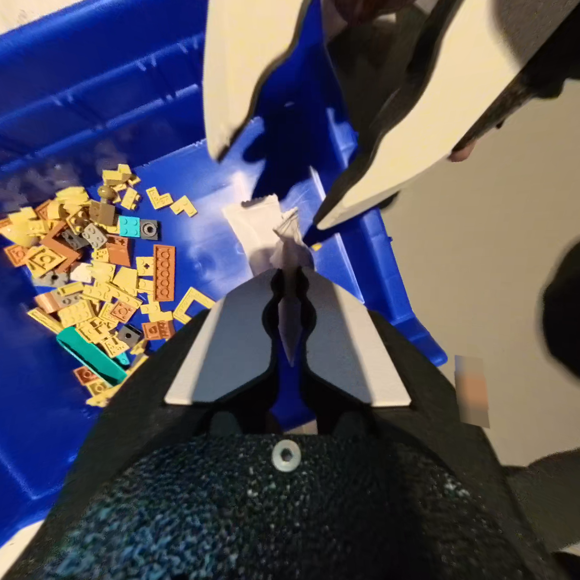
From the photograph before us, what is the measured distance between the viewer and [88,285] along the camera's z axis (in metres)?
0.209

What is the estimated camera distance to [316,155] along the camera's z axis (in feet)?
0.654

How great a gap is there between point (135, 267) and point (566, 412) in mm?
473

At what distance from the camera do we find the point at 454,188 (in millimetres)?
223

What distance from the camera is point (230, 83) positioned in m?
0.073

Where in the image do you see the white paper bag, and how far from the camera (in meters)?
(262, 233), 0.164 meters

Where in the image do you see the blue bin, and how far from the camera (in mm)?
[94,94], 130 mm

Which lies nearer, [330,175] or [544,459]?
[330,175]

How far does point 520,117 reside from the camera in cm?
21.6

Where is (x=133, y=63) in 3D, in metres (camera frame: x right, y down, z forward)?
(-0.079, -0.114, 0.123)

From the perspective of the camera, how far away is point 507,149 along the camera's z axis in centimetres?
22.0

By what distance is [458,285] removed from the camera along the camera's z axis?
9.39 inches

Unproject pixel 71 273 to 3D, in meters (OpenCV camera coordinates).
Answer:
(-0.184, -0.014, 0.205)

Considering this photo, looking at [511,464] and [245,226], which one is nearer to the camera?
[245,226]

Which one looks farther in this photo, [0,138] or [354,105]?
[354,105]

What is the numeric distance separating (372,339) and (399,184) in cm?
6.0

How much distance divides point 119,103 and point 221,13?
0.379ft

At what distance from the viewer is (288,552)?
0.038m

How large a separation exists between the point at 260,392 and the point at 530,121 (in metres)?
0.323
